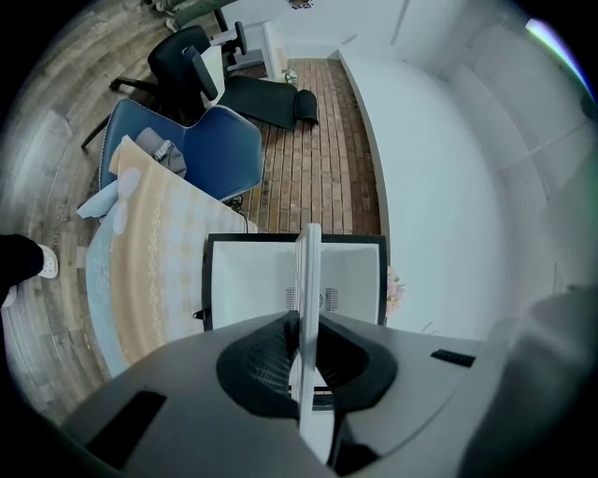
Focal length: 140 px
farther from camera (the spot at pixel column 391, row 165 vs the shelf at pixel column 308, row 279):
the spot at pixel column 391, row 165
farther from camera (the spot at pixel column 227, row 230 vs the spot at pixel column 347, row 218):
the spot at pixel column 347, row 218
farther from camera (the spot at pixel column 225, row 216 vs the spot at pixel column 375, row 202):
the spot at pixel column 375, row 202
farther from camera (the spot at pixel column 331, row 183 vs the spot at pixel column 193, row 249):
the spot at pixel column 331, row 183
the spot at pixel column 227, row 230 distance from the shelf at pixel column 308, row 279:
492 millimetres
